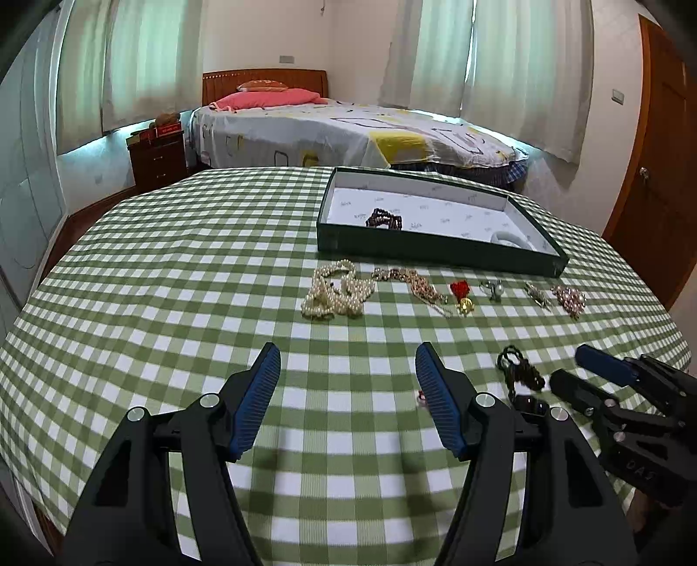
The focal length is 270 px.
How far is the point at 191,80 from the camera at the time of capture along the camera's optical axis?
145.4 cm

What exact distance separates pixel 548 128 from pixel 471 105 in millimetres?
577

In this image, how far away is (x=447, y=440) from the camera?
0.236 ft

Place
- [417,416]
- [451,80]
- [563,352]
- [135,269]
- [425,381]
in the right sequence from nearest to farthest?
[425,381] < [417,416] < [563,352] < [135,269] < [451,80]

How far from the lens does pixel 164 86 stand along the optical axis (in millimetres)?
1347

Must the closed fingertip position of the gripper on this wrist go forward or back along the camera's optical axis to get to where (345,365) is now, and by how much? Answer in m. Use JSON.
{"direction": "forward", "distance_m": 0.052}

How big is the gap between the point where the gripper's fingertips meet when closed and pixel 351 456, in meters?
0.067

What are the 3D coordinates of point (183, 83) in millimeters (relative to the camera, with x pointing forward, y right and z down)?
(1435, -1362, -1631)

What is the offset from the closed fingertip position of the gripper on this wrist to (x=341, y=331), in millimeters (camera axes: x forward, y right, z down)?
(75, -5, 5)

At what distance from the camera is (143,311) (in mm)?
195

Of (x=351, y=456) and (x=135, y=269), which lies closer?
(x=351, y=456)

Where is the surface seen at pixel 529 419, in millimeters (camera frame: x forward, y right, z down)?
(67, 62, 47)

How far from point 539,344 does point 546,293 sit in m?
0.098

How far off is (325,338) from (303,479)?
0.347 feet

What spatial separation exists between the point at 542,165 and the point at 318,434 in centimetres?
194.5

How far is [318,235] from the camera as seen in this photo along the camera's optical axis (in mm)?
270

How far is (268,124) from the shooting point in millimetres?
873

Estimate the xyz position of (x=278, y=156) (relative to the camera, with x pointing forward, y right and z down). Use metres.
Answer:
(0.873, -0.253, -0.451)

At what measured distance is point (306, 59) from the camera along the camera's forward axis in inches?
82.96

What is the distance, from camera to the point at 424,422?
150 mm

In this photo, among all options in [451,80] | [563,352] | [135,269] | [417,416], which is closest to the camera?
[417,416]

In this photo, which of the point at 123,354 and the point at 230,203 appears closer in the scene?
the point at 123,354

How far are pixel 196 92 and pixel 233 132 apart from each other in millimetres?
1177

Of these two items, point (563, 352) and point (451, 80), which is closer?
point (563, 352)

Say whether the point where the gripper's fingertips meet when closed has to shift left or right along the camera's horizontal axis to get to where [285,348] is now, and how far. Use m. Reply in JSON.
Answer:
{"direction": "left", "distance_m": 0.046}

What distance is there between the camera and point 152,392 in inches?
5.54

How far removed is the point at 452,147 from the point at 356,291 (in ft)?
2.749
